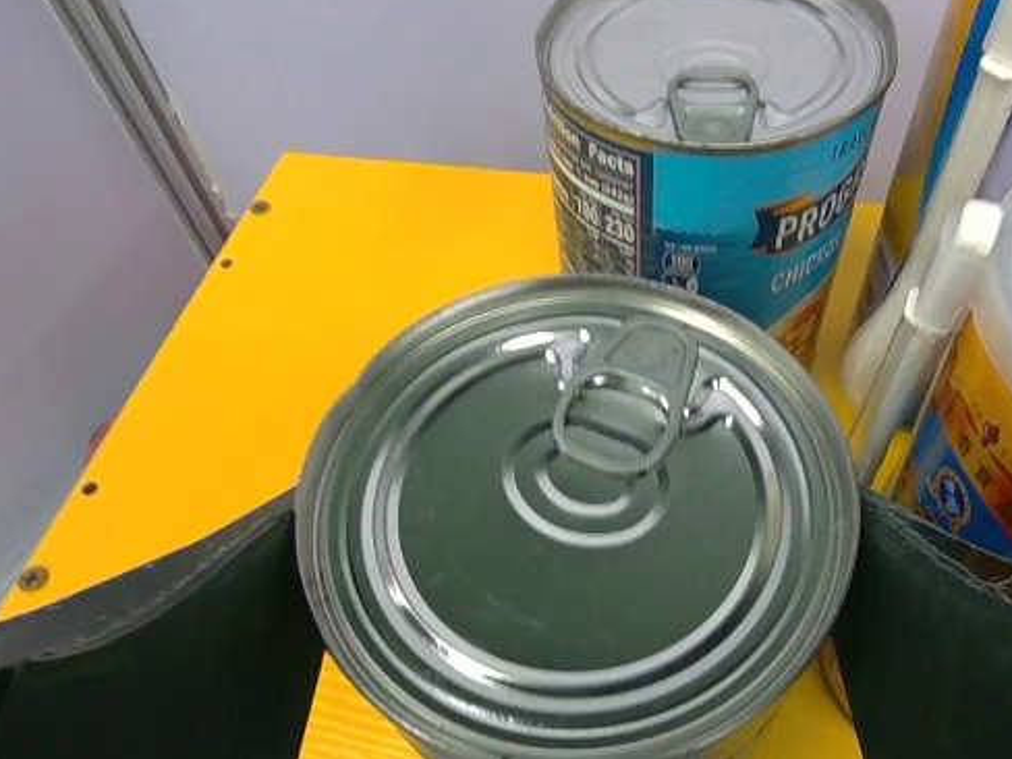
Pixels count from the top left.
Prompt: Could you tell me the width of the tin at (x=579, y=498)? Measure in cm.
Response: 8 centimeters

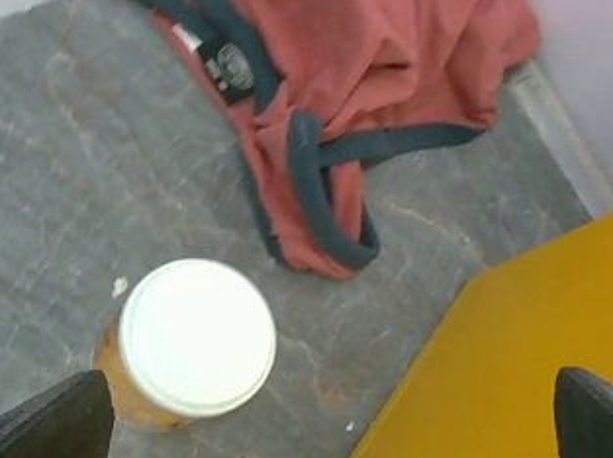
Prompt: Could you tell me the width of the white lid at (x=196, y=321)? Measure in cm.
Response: 6 centimeters

